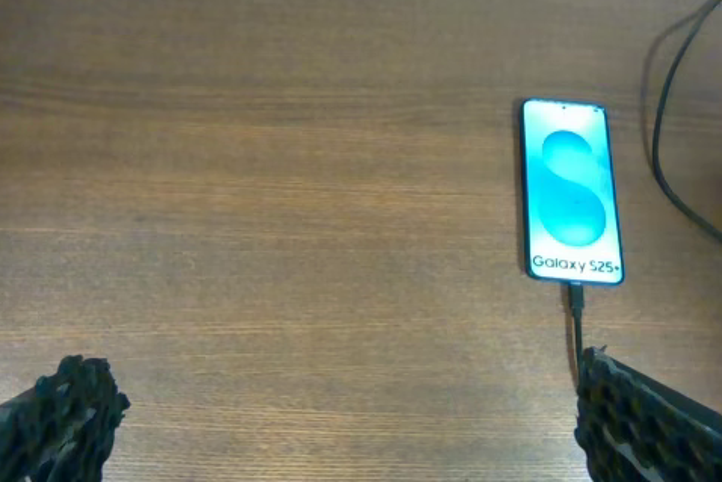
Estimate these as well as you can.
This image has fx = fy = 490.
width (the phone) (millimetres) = 75
